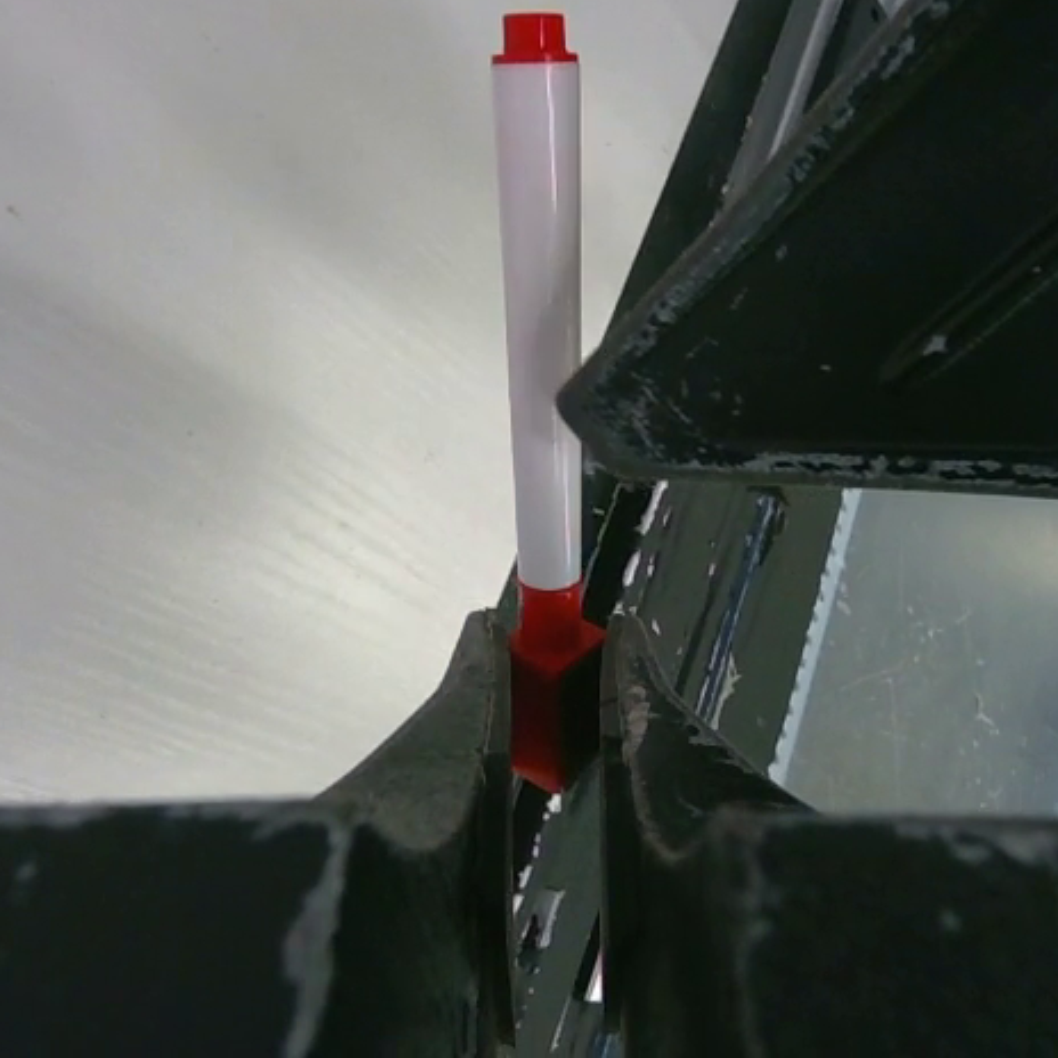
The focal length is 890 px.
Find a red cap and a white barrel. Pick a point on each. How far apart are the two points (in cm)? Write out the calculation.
Red cap: pixel (532, 33), depth ≈ 9.3 cm
White barrel: pixel (539, 76), depth ≈ 9.4 cm
Offset across the image ≈ 0.4 cm
Depth offset = 9.4 - 9.3 = 0.1 cm
Straight-line distance = √(offset across the image² + depth offset²) = √(0.4² + 0.1²) = 0.4 cm
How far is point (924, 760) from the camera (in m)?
0.472
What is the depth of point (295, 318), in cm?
23.2
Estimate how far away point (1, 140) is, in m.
0.185
